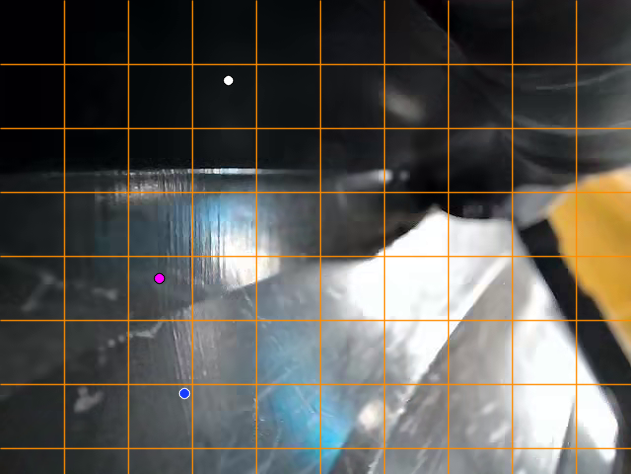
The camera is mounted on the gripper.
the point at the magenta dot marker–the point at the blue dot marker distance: 2.6 cm
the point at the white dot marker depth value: 6.2 cm
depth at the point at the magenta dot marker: 6.9 cm
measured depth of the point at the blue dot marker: 6.5 cm
